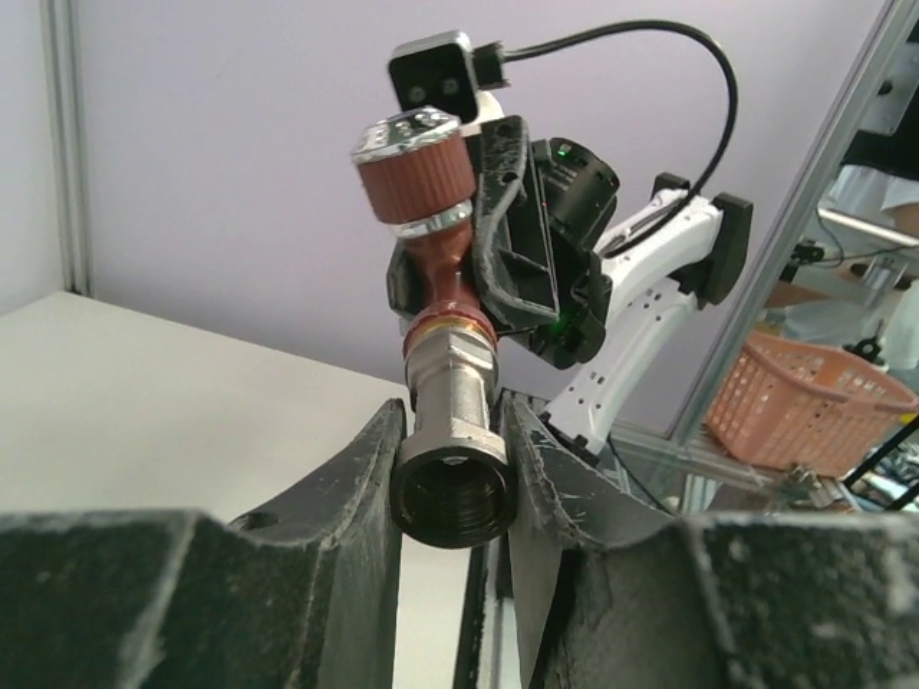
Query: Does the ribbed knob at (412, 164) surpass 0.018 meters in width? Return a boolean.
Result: true
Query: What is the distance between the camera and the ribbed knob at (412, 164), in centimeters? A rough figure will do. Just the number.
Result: 17
